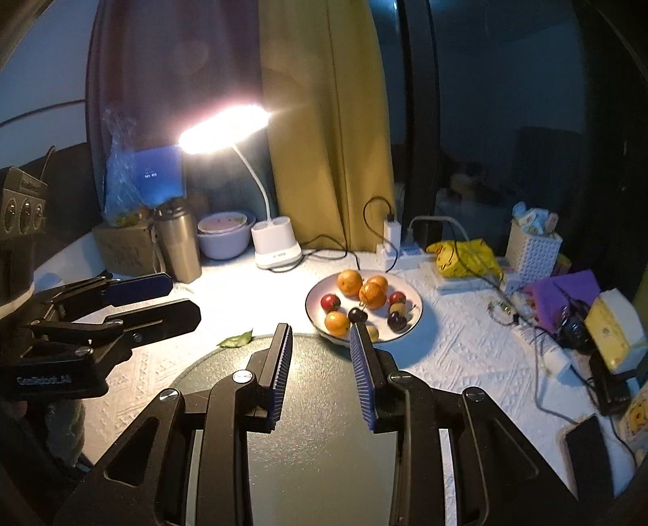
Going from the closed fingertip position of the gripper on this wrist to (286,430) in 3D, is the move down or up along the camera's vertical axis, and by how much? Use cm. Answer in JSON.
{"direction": "down", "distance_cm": 13.9}

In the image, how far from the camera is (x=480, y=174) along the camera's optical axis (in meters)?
0.501

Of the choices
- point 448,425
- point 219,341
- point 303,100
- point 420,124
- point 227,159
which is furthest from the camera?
point 227,159

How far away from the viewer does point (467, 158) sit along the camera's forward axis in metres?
0.483

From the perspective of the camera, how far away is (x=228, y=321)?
37.9 cm

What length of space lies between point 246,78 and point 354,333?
0.560 meters

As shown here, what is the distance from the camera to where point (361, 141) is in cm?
43.2

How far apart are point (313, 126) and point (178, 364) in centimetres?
45.9

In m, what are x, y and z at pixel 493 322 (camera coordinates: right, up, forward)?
(0.281, -0.094, 0.329)

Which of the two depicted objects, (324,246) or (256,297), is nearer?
(256,297)

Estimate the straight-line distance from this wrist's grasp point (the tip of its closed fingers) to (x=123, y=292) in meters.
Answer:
0.149

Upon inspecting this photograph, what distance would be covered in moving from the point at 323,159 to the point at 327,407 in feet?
1.368

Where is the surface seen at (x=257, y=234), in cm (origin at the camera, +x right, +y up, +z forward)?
(-14.0, 6.5, 53.3)

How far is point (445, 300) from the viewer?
1.297 ft

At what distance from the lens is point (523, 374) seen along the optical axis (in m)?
0.230

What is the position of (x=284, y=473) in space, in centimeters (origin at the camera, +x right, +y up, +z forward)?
(-3.5, -20.2, 17.6)

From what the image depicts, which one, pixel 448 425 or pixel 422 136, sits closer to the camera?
pixel 448 425

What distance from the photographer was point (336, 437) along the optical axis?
0.211 metres

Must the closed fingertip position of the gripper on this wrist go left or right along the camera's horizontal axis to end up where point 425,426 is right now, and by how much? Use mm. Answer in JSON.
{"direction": "right", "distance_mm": 27}

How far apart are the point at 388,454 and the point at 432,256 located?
1.298ft

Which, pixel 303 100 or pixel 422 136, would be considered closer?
pixel 303 100

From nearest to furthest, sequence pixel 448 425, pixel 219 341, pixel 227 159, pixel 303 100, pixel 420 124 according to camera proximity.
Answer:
pixel 448 425
pixel 219 341
pixel 303 100
pixel 420 124
pixel 227 159

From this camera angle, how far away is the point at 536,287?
1.077 ft

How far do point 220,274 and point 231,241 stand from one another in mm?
75

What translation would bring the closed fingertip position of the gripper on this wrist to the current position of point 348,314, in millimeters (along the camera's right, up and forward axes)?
(41, -41, 251)

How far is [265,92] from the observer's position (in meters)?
0.406

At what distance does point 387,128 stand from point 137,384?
1.899 feet
